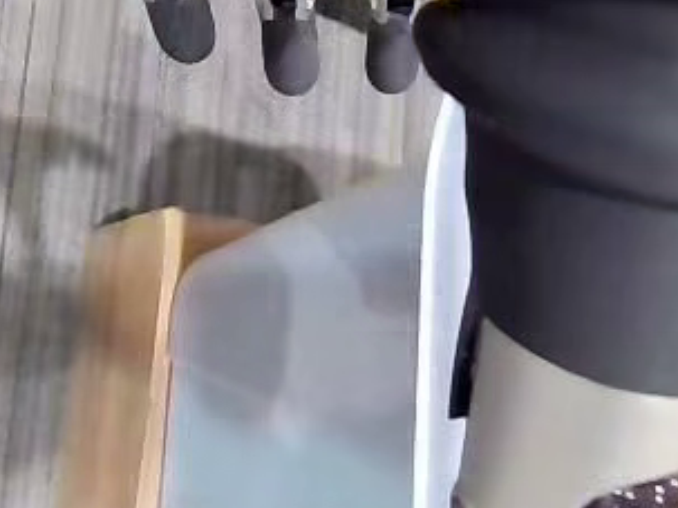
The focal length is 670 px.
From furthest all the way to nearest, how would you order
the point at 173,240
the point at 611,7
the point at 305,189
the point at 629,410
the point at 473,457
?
the point at 305,189 → the point at 173,240 → the point at 473,457 → the point at 629,410 → the point at 611,7

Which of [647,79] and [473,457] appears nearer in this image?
[647,79]

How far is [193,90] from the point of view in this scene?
2.181 feet

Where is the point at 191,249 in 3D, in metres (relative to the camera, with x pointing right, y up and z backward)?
(-0.111, 0.005, -0.533)

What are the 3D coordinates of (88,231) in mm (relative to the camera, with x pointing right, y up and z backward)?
(-214, 22, -616)

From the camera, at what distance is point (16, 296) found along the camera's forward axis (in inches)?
23.15

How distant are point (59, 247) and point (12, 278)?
0.134 ft

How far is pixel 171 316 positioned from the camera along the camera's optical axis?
1.786 feet

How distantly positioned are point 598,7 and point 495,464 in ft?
0.210

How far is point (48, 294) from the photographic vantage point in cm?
60.0

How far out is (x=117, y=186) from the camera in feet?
2.060

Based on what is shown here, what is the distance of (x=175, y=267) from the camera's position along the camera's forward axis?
1.772ft

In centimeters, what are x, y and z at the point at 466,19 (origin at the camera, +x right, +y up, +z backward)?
(1.2, 2.2, -6.1)

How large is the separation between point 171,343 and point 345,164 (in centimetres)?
30.1

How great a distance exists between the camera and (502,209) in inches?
2.80

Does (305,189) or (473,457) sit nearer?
(473,457)

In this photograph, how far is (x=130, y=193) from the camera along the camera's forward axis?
2.079ft

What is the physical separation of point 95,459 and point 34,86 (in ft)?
1.017

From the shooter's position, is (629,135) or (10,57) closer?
(629,135)

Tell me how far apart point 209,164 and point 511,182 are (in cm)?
62.5

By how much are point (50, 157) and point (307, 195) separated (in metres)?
0.243

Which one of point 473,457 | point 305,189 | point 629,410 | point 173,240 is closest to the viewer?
point 629,410

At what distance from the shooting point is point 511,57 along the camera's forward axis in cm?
5.7
